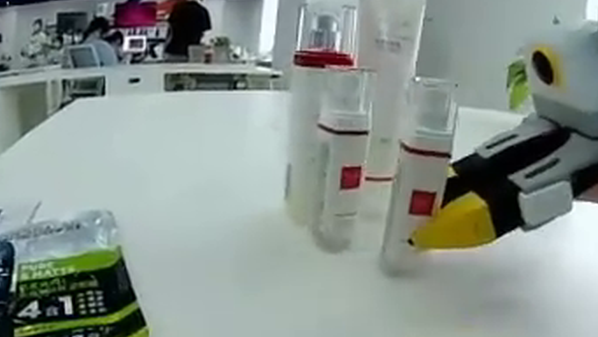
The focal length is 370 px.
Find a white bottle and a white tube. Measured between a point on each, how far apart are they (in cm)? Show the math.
White bottle: at (432, 99), depth ≈ 18.5 cm
White tube: at (391, 14), depth ≈ 26.0 cm
Difference across the image ≈ 9.0 cm
Depth difference = 26.0 - 18.5 = 7.5 cm
Total distance = √(difference across the image² + depth difference²) = √(9.0² + 7.5²) = 11.7 cm
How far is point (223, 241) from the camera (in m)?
0.249
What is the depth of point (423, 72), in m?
3.187
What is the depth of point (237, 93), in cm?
99.5
